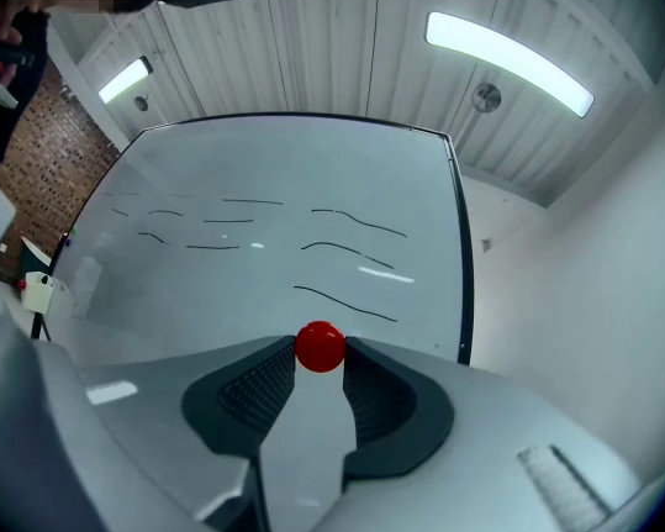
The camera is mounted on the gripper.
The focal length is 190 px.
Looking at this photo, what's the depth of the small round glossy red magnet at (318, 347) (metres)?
0.104
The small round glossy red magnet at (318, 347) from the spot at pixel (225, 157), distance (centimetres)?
43.8
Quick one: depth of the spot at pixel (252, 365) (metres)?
0.069
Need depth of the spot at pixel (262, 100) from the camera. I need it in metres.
1.284
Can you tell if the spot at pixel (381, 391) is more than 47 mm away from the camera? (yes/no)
Yes
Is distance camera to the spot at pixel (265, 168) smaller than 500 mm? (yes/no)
Yes
